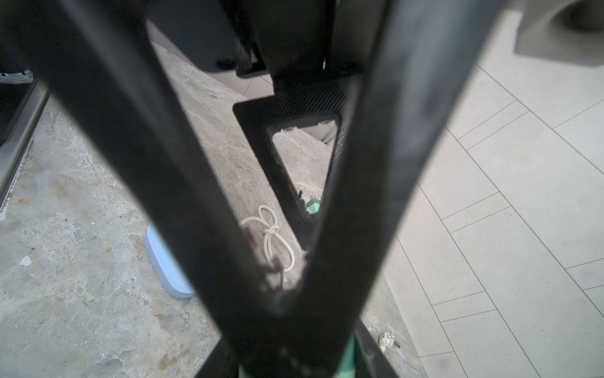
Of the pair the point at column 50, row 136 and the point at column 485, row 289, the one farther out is the point at column 485, row 289.
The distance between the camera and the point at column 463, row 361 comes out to forty-eight centimetres.
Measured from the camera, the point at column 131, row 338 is twenty-one centimetres away.
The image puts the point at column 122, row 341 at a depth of twenty centimetres.
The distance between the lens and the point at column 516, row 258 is forty-five centimetres.
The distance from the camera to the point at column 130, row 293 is twenty-two centimetres.
